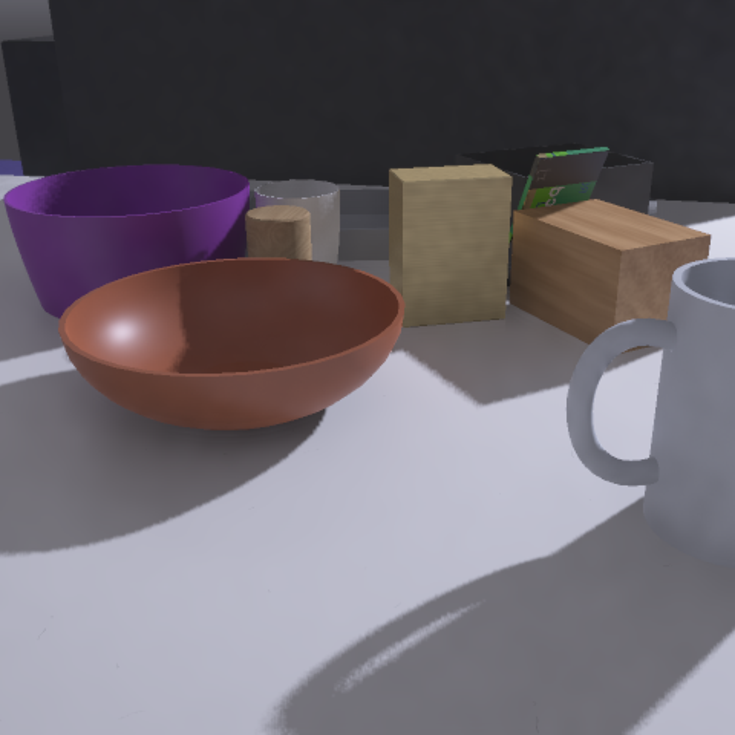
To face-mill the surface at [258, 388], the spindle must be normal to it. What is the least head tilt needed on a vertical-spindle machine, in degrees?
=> 78 degrees
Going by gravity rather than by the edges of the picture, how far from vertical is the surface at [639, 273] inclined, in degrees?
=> 0 degrees
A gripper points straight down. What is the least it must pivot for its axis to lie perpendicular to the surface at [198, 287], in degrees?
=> 67 degrees
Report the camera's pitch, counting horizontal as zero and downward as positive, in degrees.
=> 24 degrees
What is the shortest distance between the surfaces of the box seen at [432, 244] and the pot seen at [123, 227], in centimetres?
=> 10 centimetres
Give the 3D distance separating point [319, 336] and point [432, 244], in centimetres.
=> 9 centimetres
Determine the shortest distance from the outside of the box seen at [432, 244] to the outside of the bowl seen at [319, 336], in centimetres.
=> 4 centimetres
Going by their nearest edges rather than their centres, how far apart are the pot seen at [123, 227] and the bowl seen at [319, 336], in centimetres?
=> 3 centimetres
